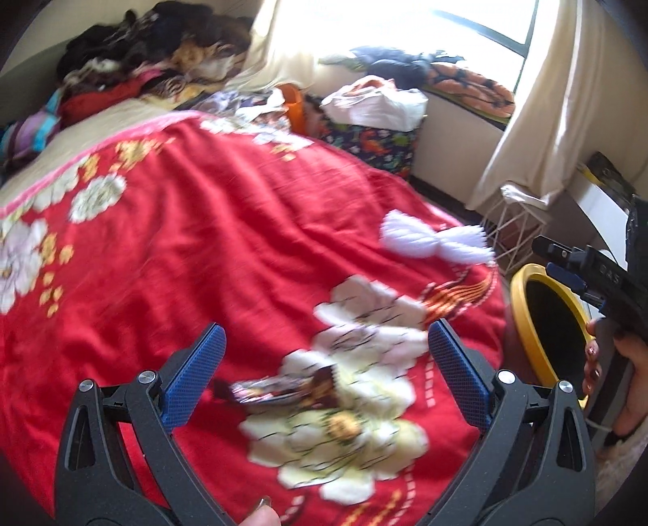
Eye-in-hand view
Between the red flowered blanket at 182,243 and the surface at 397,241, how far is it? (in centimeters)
Approximately 21.8 centimetres
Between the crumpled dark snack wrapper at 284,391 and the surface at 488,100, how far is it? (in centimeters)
Approximately 155.2 centimetres
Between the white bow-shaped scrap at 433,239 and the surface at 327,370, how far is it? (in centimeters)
Approximately 20.1 centimetres
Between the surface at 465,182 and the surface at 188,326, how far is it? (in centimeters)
Approximately 156.2 centimetres
